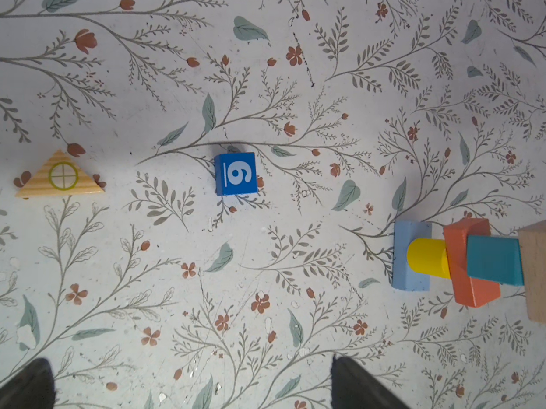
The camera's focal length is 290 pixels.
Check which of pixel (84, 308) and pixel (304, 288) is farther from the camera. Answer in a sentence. Pixel (304, 288) is farther.
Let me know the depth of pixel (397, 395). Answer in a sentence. Its depth is about 32.4 centimeters.
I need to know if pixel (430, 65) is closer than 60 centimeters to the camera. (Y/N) Y
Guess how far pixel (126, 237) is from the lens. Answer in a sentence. It's 20.0 centimeters away.
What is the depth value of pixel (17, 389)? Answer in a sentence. Its depth is about 6.3 centimeters.
